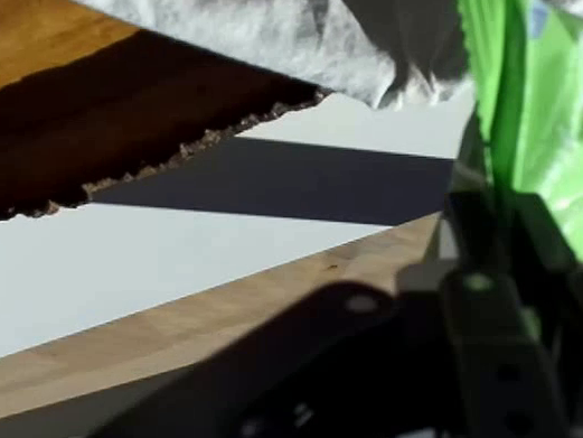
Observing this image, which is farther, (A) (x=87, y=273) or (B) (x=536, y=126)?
(A) (x=87, y=273)

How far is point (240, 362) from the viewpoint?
0.109m

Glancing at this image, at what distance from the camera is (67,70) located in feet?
1.326

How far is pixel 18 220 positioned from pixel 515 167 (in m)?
0.493

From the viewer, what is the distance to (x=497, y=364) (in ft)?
0.325

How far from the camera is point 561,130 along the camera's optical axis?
0.163m

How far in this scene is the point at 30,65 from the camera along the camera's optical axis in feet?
1.320

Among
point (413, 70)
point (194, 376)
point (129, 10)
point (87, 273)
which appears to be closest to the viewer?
point (194, 376)

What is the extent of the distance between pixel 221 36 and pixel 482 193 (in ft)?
0.360

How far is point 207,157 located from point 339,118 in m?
0.091

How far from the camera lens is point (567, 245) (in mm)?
142

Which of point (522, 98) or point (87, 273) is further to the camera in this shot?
point (87, 273)

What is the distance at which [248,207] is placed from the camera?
0.594 m

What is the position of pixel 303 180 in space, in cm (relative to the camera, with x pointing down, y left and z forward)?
(-2.6, -0.9, 55.9)

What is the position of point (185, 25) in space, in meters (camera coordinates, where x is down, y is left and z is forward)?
(-0.056, 0.031, 0.237)

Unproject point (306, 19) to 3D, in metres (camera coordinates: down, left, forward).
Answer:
(-0.062, -0.005, 0.251)

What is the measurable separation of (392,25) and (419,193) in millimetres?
317

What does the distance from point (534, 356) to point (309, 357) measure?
0.029 m

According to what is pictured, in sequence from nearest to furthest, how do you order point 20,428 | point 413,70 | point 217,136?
point 413,70 < point 217,136 < point 20,428

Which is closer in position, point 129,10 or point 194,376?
point 194,376

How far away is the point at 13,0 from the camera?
0.360m

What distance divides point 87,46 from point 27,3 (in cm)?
3.7

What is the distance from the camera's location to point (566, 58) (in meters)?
0.162
